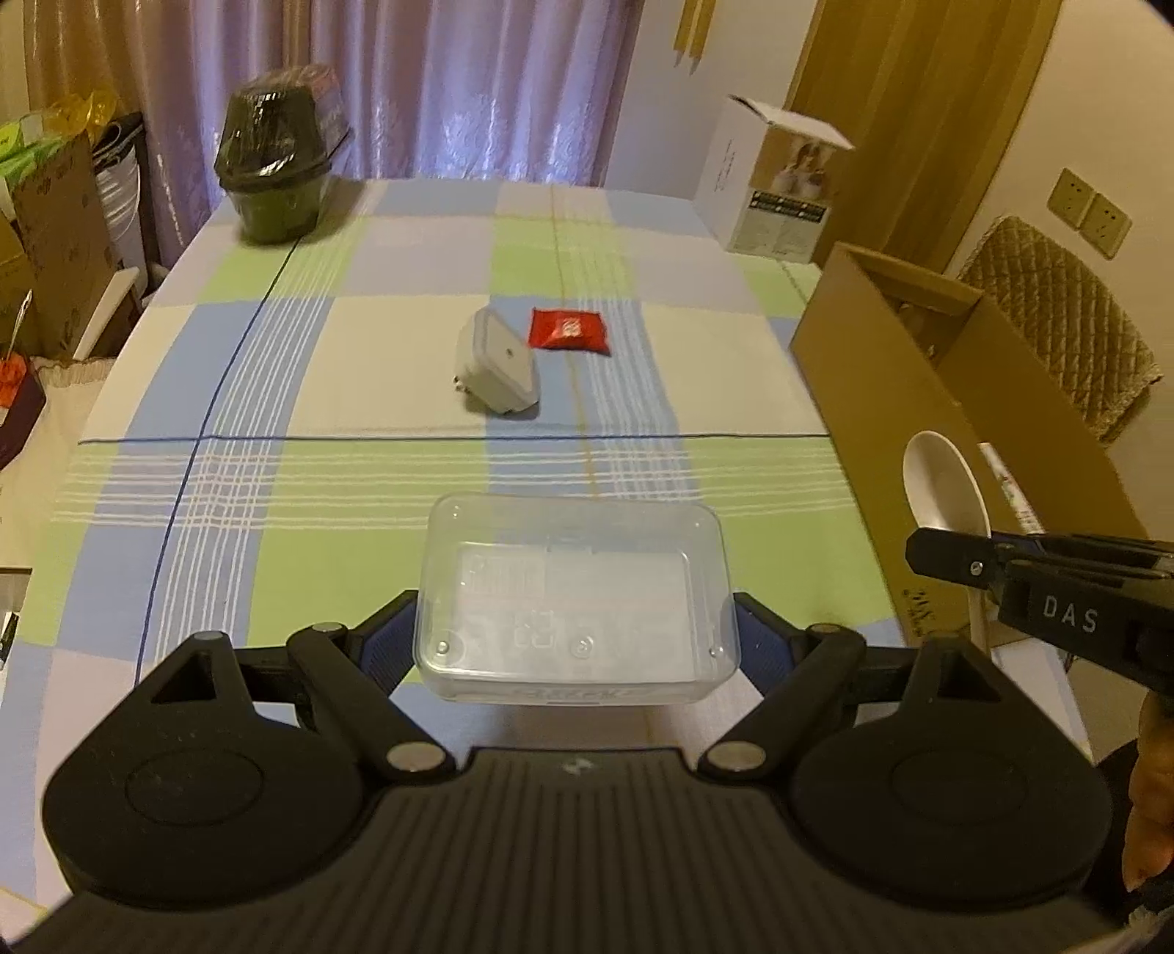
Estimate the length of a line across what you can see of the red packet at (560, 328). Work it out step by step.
Actual span ≈ 6.3 cm
Endpoints: (531, 326), (605, 333)
Span in the image = √((605 - 531)² + (333 - 326)²) = 74 px
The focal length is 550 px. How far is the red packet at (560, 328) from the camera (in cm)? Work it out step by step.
Depth = focal length × actual span / span in the image = 550 × 6.3 / 74 = 46.8 cm
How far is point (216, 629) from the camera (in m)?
0.26
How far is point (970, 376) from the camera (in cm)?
49.0
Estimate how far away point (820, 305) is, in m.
0.46
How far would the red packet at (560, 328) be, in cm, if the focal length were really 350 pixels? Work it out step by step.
Depth = focal length × actual span / span in the image = 350 × 6.3 / 74 = 29.8 cm
